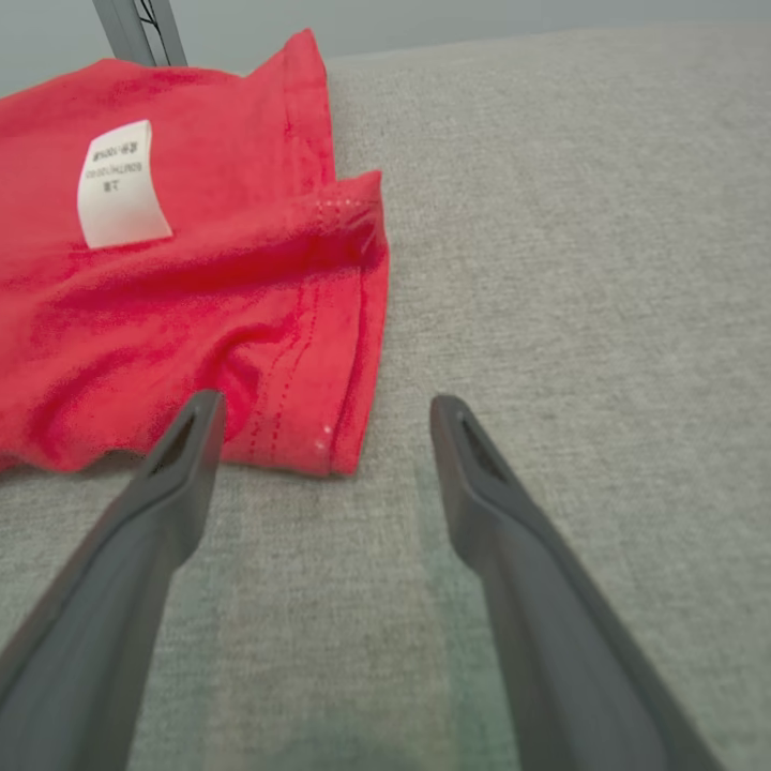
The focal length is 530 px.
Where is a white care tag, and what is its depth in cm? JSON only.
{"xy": [118, 205], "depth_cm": 14.3}
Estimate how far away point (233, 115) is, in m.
0.214
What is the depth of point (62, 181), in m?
0.203
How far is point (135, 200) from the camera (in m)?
0.143
